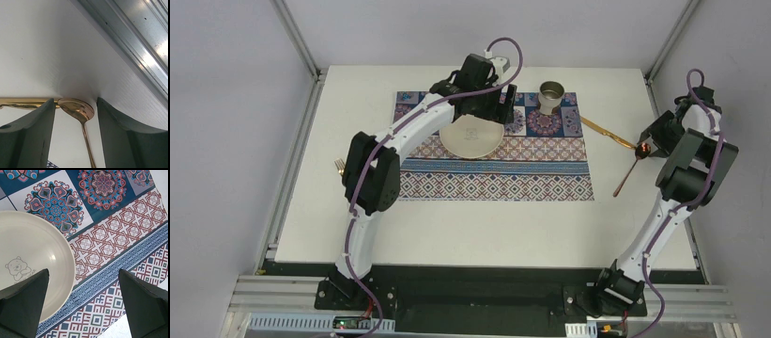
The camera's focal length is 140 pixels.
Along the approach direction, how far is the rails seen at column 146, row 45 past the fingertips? 2.7 centimeters
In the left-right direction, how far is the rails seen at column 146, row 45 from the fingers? 6.6 centimeters to the right
